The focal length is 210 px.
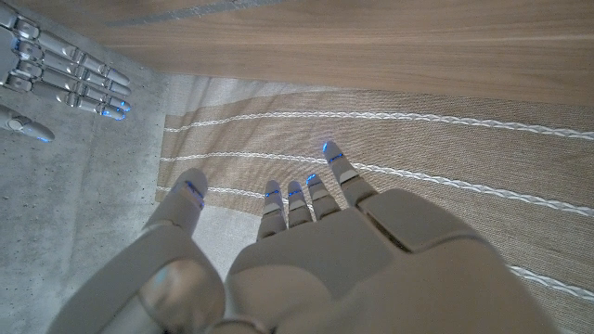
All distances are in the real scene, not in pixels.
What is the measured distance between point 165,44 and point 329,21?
0.438 metres

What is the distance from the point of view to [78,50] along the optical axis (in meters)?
0.280

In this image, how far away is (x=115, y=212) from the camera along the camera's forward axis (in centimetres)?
78.6

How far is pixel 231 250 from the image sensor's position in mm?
618

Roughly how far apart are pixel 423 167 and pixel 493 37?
208 millimetres

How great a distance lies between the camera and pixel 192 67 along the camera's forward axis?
24.44 inches

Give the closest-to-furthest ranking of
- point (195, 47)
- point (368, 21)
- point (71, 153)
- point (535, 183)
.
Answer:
1. point (368, 21)
2. point (535, 183)
3. point (195, 47)
4. point (71, 153)

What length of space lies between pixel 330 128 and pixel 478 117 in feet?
0.890

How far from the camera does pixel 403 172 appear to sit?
412 mm

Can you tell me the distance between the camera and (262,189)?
0.580 meters

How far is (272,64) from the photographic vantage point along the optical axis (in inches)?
18.44

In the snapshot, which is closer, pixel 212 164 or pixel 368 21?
pixel 368 21

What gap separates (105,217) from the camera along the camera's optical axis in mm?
760

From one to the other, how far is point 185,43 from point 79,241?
728 mm

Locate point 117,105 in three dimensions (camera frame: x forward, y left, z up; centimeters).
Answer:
(32.1, 27.1, 9.5)

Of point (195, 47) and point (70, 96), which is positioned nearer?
point (70, 96)

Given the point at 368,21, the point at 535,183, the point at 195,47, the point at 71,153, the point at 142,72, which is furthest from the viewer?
the point at 142,72

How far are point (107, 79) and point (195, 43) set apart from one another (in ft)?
0.697

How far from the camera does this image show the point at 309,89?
0.531 metres

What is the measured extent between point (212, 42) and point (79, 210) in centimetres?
70.2

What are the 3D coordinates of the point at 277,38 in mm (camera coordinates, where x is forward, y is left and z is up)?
(361, 25, 213)

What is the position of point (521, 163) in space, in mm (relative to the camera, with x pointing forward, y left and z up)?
(338, -371, 12)

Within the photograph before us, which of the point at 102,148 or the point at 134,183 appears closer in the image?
the point at 102,148
